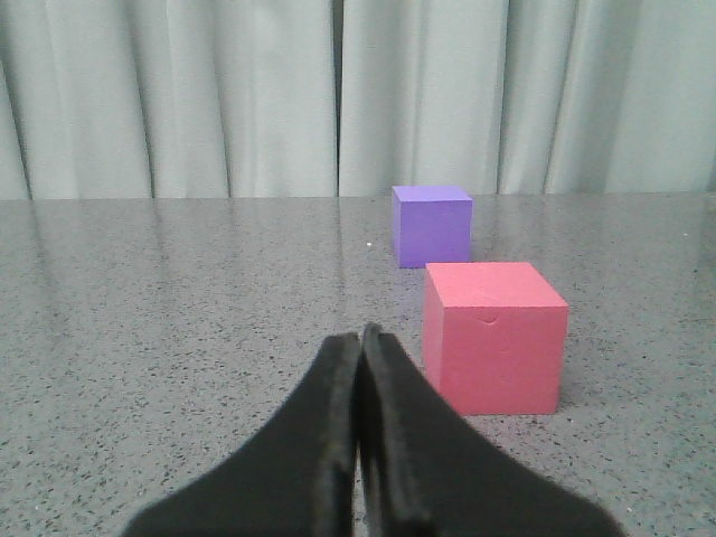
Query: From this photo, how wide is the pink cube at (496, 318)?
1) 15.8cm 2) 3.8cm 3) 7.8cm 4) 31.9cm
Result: 3
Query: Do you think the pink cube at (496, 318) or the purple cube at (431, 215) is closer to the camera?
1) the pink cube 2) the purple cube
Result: 1
